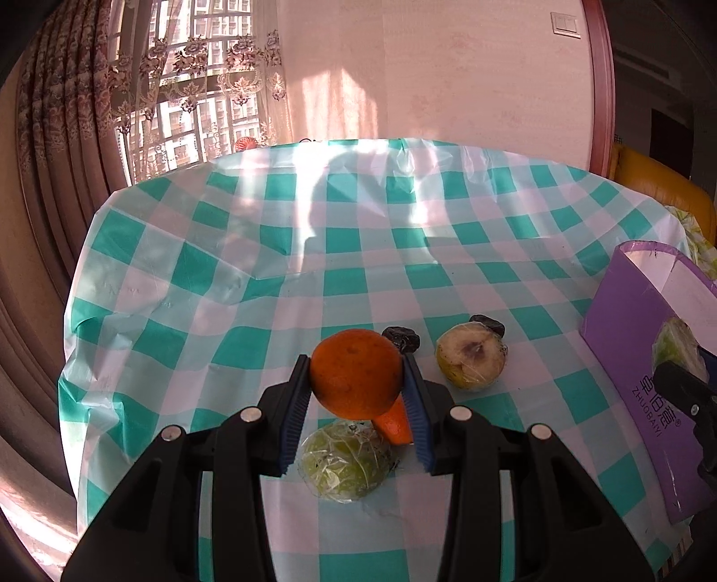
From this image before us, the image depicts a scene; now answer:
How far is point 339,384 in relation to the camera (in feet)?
0.333

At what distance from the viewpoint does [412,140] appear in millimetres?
467

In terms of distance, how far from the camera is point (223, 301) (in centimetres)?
33.9

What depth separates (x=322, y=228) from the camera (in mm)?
460

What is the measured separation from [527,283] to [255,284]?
1.294 feet

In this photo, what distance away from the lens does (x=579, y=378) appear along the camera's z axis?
0.686 feet

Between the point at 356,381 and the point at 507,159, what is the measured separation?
22.87 inches

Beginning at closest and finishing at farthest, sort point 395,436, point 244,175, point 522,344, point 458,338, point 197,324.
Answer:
point 395,436, point 458,338, point 522,344, point 197,324, point 244,175

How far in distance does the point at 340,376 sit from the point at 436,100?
3.400 ft

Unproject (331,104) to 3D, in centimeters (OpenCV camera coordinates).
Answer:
(-9.2, -69.1, 82.7)

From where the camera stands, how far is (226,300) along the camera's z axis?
0.342m

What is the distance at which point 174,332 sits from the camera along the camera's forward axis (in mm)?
280

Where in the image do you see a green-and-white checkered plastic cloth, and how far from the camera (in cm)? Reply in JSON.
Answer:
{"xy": [314, 251], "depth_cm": 43.9}

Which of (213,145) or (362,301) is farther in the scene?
(213,145)

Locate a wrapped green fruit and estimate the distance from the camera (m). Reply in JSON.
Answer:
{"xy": [343, 461], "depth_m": 0.148}

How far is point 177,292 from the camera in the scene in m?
0.283

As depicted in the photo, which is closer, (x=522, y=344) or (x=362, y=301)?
(x=522, y=344)

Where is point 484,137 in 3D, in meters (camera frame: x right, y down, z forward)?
(0.423, -0.523, 0.742)

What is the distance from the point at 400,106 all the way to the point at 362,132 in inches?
7.78
